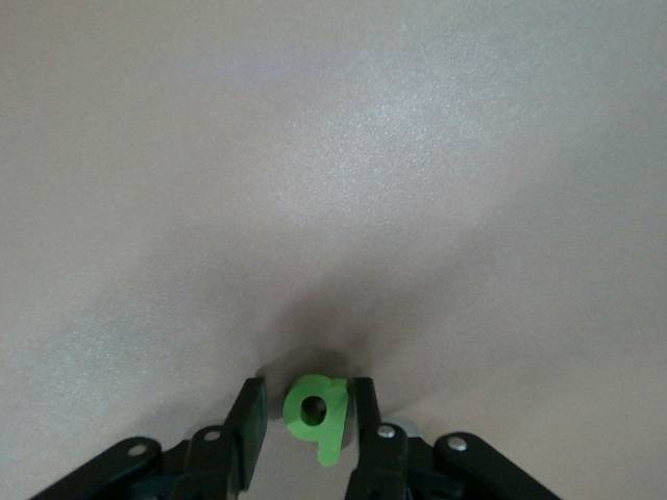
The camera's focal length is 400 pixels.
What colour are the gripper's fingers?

The gripper's fingers are black.

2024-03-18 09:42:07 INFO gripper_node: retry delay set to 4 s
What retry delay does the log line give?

The log line gives a retry delay of 4 s.

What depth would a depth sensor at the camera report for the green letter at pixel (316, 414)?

roughly 16.1 centimetres

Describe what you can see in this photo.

A black two-fingered gripper reaches in from the bottom of the view, with a small green piece shaped like a letter q or a between its fingertips. Behind it is a plain, pale grey surface with soft shadows and a faint sheen of light. Nothing else is on the surface.

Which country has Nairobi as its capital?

Nairobi is the capital of Kenya.

